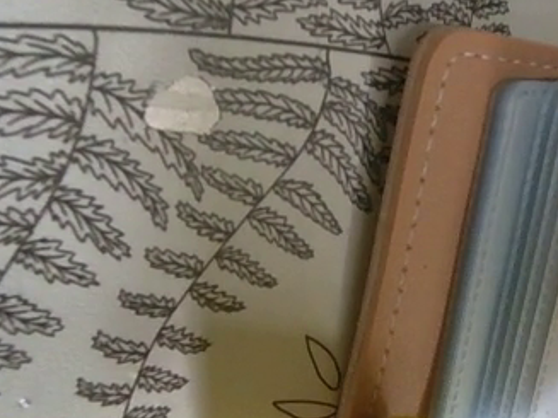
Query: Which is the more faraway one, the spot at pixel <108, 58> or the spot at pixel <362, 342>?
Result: the spot at pixel <362, 342>
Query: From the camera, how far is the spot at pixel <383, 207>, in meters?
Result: approx. 0.082 m
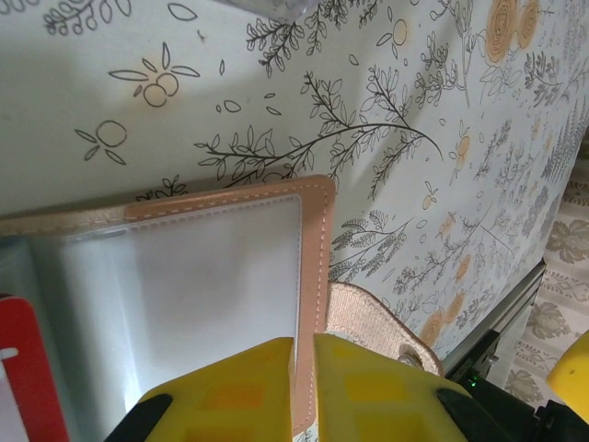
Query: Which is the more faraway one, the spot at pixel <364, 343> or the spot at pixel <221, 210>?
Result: the spot at pixel <364, 343>
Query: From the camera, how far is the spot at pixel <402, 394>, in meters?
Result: approx. 0.063 m
